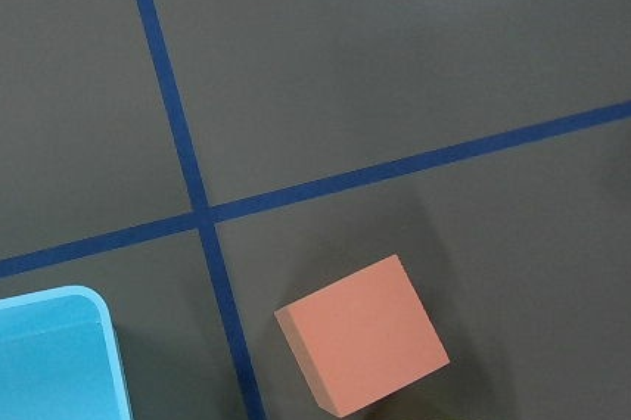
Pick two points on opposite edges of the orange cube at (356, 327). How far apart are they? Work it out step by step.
True size ≈ 5.9 cm
Edge pixels: (335, 283), (388, 392)
Apparent size = √((388 − 335)² + (392 − 283)²) = 121 px
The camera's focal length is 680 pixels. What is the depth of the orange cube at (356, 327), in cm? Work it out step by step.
Depth = focal length × true size ÷ apparent size = 680 × 5.9 ÷ 121 = 33.2 cm
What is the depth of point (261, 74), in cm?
41.5
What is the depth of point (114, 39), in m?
0.412
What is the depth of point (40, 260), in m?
0.395
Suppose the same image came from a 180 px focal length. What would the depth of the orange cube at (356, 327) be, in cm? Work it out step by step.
Depth = focal length × true size ÷ apparent size = 180 × 5.9 ÷ 121 = 8.8 cm
